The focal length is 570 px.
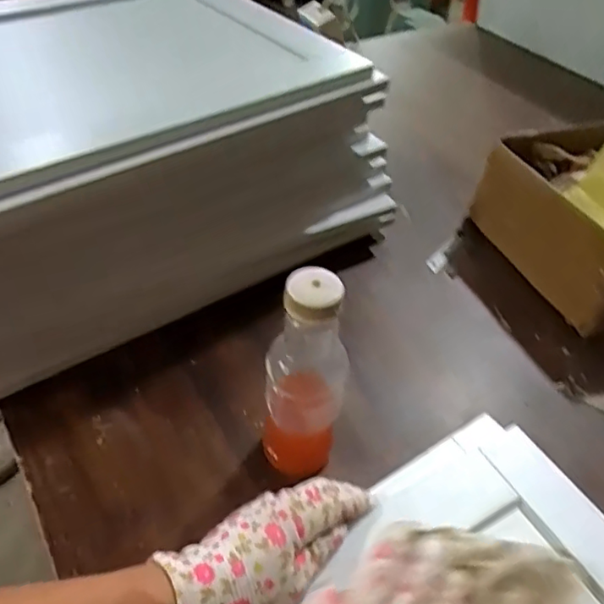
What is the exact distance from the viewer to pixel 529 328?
0.62 metres

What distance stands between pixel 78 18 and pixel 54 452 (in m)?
0.50

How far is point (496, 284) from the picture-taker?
0.67m

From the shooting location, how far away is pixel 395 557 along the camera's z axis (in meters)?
0.35

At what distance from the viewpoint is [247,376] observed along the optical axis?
0.56m

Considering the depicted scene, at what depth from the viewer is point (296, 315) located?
1.254 ft

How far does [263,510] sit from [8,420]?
0.29 meters

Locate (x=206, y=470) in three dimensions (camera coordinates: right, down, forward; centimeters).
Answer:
(-8.3, 14.7, 49.2)

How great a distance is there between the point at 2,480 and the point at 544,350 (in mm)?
1219

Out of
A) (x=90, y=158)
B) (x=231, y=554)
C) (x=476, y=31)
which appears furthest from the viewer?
(x=476, y=31)

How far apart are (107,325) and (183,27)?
45.5 centimetres

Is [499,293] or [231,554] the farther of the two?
[499,293]

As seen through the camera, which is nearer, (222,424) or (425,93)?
(222,424)

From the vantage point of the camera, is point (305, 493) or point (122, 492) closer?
point (305, 493)

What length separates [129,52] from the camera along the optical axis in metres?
0.79

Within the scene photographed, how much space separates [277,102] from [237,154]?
2.37 inches

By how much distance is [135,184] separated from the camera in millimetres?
504

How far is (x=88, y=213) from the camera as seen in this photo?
50.7cm

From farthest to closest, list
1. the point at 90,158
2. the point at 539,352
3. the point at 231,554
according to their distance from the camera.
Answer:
the point at 539,352 > the point at 90,158 > the point at 231,554

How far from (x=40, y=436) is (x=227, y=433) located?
0.17 metres

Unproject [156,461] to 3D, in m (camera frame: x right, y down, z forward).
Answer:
(-0.127, 0.139, 0.493)

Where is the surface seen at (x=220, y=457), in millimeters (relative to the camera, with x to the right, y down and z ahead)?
(-73, 138, 504)

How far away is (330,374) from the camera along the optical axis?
0.41 metres
